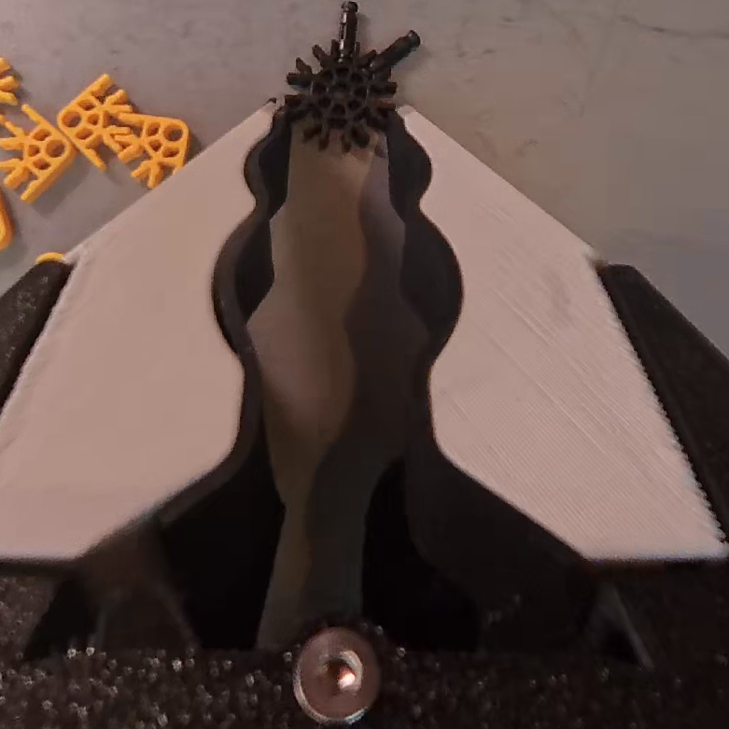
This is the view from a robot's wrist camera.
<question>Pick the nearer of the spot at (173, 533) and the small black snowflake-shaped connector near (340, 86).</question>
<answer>the spot at (173, 533)</answer>
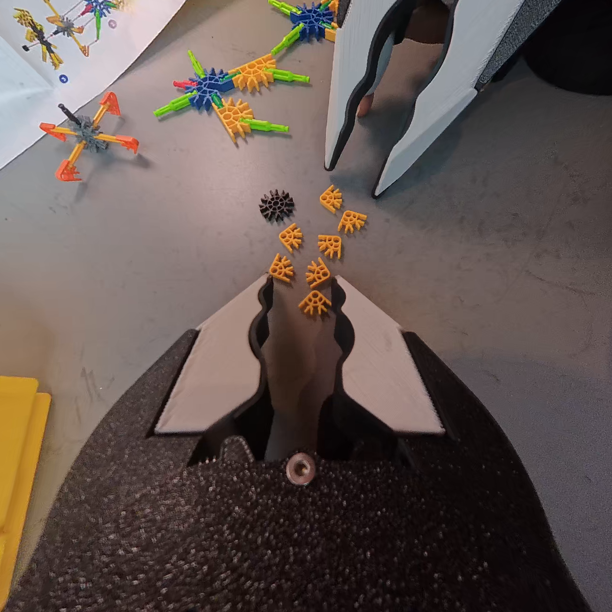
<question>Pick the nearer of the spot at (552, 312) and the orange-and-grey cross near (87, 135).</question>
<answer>the spot at (552, 312)</answer>
